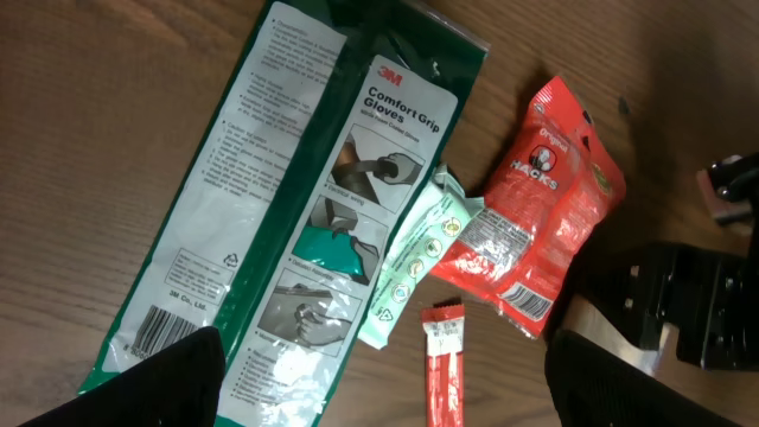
Is the red snack bag seen at (554, 190) positioned less than 10 centimetres from the arm's fingertips? True or false? false
Must the jaws be moved left so they line up with the green glove pack seen at (357, 69)? True or false? true
how far ahead of the gripper tips is the green glove pack seen at (357, 69) along its axis
I need it in centimeters. Around 17.7 centimetres to go.
For alignment with the green glove pack seen at (357, 69), how much vertical motion in the tool frame does the gripper need? I need it in centimeters. You need 4.8 centimetres up.
